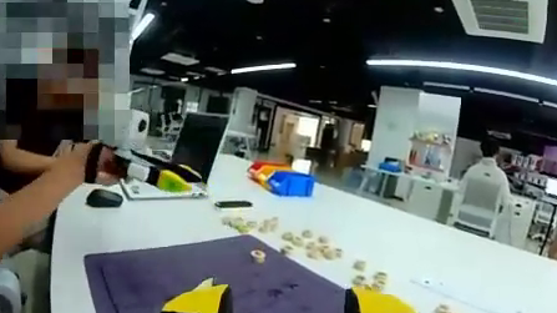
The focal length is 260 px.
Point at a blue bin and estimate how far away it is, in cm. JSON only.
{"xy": [285, 182], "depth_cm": 100.3}
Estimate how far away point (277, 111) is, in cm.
531.5
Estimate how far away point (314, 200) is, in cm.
101.7
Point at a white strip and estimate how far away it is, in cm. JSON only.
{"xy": [383, 61], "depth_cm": 385.7}
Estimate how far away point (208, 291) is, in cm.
10.0
